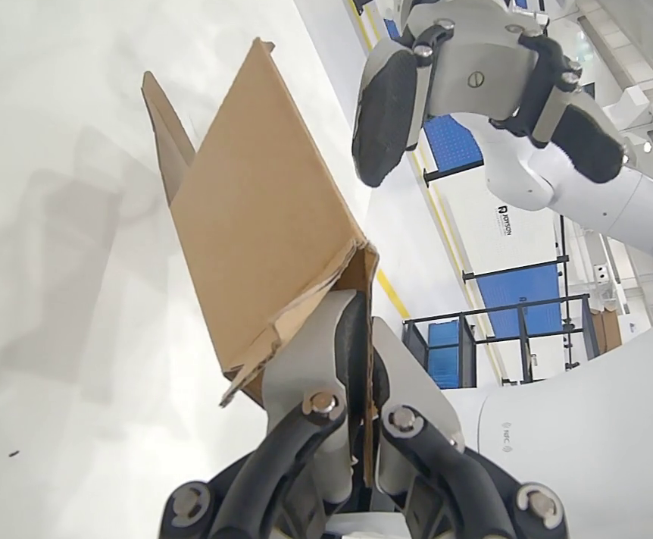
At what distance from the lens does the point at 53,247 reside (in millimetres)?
226

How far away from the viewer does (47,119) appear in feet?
0.785

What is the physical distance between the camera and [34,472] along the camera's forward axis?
18.6 cm

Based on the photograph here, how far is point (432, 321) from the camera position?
2.469 metres

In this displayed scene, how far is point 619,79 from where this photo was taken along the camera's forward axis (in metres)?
4.719

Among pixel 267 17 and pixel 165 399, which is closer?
pixel 165 399

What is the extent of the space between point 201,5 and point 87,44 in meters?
0.158

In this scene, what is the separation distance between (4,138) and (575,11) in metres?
7.215

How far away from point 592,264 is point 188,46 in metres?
5.036

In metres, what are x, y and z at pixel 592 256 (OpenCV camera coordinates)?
(3.281, -0.194, 4.163)

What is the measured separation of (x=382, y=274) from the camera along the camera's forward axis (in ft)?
7.318

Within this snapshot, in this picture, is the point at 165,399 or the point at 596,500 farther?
the point at 596,500

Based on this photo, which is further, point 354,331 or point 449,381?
point 449,381

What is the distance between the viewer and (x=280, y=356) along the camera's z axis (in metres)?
0.101

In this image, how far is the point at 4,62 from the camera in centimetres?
22.3

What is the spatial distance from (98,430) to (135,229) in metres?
0.137

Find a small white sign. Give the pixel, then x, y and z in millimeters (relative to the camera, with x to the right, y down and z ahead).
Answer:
[502, 220], at (1752, -502, 3539)

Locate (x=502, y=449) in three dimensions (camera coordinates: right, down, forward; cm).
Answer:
(22.2, 22.6, 41.0)
